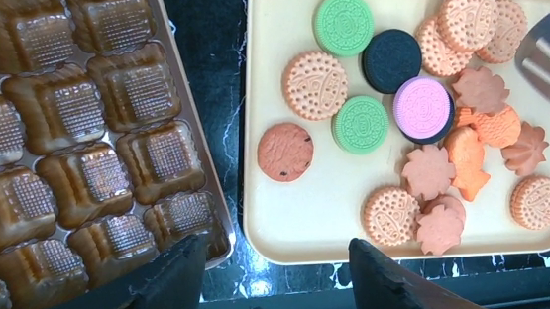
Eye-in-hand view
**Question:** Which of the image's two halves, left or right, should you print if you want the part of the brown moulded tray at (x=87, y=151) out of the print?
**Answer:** right

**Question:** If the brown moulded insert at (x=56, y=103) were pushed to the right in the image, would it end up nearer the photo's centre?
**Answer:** yes

